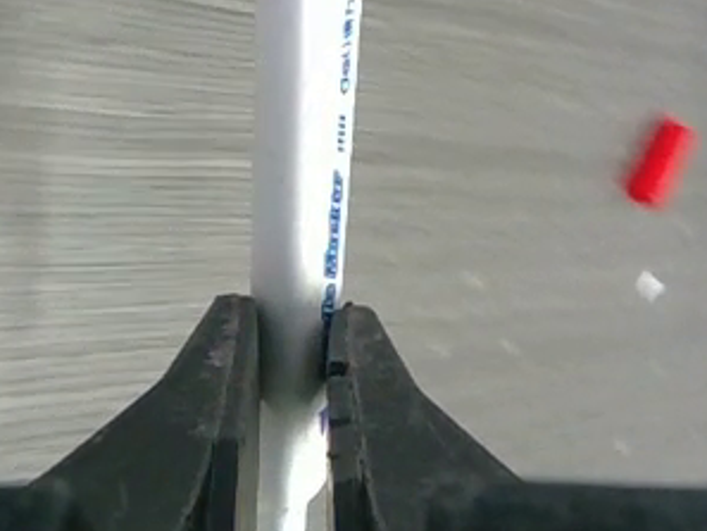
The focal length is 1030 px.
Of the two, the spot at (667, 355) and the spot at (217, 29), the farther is the spot at (667, 355).
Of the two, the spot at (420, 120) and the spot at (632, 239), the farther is the spot at (632, 239).
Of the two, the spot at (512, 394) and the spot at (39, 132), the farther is the spot at (512, 394).
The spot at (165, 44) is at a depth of 21.3cm.
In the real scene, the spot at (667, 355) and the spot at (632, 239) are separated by 6.3cm, point to point.
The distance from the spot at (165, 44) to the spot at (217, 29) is 1.4cm.
